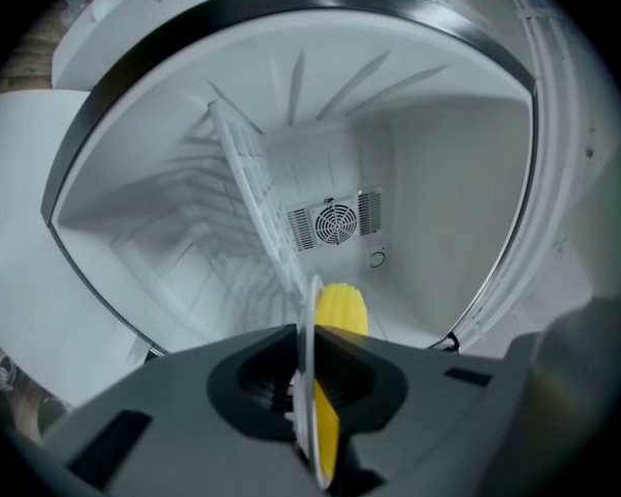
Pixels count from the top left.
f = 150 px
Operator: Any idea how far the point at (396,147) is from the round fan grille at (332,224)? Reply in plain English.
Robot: I'd say 7.1 in.
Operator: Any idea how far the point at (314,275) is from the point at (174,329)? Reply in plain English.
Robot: I'd say 11.3 in.
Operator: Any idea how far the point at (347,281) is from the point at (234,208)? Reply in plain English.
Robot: I'd say 12.0 in.
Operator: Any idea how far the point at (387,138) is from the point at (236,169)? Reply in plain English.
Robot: I'd say 10.4 in.
